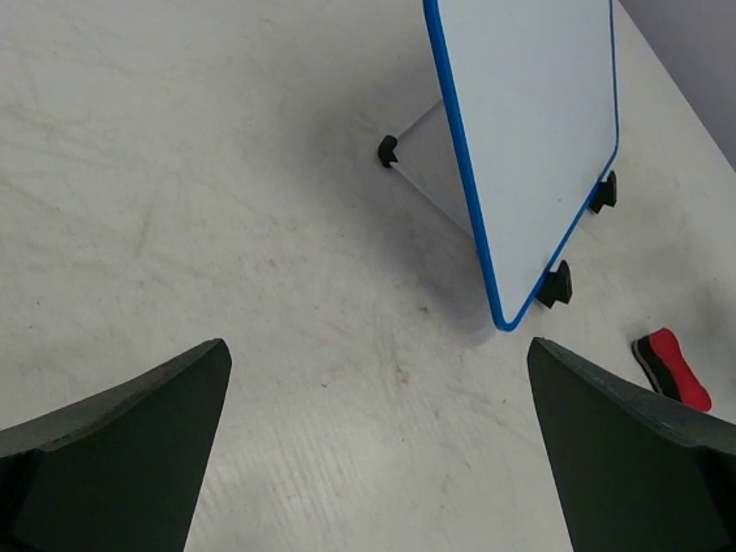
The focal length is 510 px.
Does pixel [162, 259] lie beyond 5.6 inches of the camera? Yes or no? Yes
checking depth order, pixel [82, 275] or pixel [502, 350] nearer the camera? Pixel [82, 275]
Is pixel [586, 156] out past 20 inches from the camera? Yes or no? No
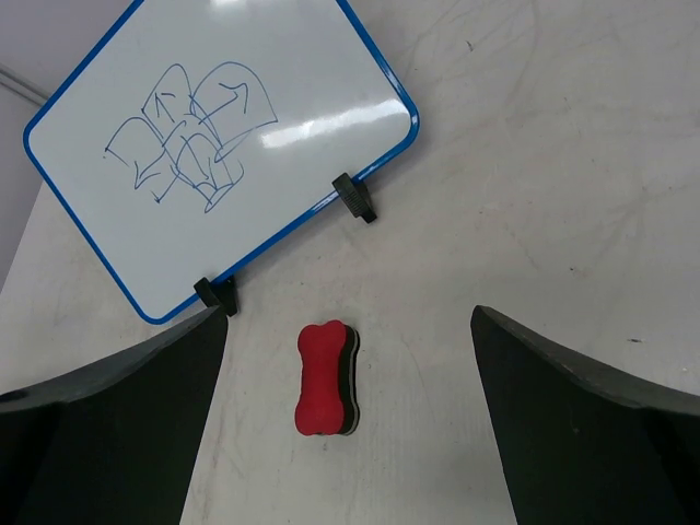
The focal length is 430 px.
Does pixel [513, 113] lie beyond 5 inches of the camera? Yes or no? Yes
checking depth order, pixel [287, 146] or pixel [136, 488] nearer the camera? Pixel [136, 488]
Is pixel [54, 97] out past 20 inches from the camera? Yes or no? No
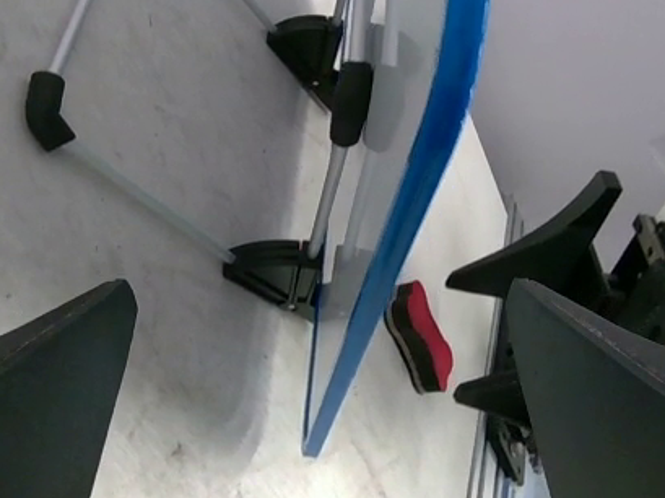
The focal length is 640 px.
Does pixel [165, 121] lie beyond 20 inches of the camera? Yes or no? No
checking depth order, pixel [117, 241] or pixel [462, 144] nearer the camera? Pixel [117, 241]
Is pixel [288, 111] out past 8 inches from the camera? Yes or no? Yes
